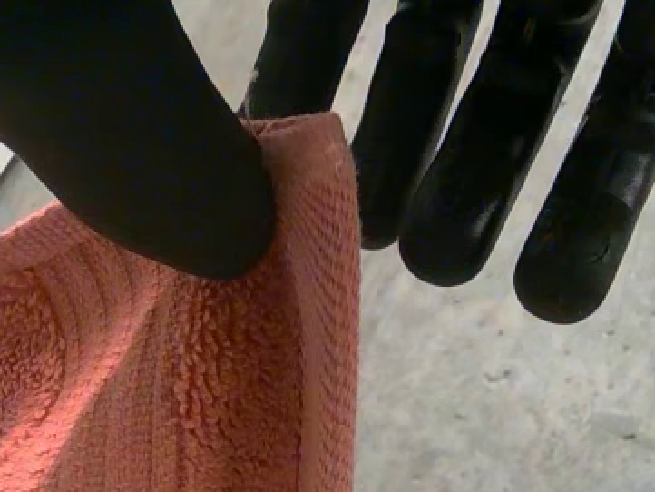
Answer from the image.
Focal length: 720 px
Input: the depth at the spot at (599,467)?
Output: 634 millimetres
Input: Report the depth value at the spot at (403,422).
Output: 709 millimetres
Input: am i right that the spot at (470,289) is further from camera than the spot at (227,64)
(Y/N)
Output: N
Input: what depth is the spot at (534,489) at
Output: 644 millimetres
